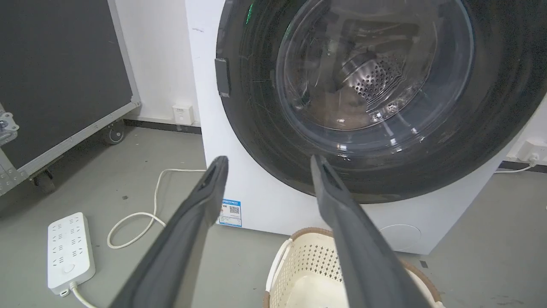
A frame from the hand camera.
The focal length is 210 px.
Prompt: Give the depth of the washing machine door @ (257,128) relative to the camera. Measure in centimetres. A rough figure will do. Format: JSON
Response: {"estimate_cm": 39}

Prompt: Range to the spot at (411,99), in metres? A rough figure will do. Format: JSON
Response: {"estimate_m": 0.38}

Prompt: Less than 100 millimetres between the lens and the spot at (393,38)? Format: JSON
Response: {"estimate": false}

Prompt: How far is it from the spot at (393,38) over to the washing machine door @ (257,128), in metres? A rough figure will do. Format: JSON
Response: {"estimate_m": 0.27}

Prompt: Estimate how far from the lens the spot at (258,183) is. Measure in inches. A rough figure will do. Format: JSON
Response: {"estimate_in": 20}

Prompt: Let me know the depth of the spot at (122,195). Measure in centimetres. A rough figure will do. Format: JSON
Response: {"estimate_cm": 75}

